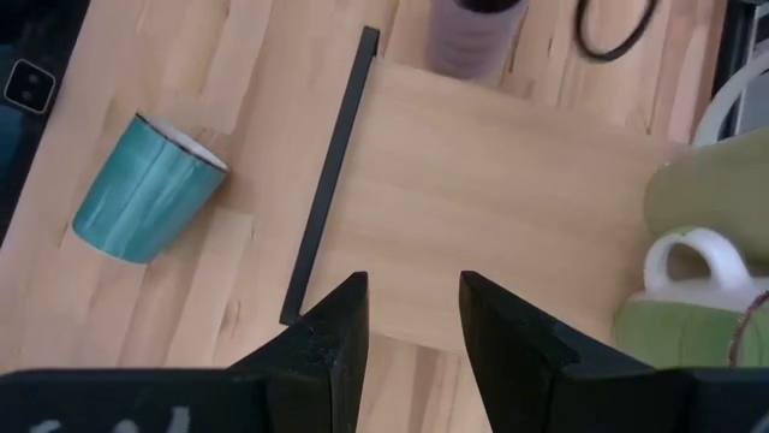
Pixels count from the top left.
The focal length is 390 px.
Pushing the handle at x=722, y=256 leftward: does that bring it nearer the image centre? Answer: Yes.
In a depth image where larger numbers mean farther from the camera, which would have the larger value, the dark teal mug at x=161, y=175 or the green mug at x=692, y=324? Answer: The dark teal mug.
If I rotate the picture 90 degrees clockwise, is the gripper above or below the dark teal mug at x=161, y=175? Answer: Below.
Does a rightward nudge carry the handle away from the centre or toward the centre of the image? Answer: Away from the centre.
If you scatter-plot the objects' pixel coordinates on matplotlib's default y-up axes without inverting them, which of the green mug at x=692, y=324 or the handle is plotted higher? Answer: The green mug.
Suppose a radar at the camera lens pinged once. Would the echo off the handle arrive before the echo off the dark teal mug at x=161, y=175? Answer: Yes.
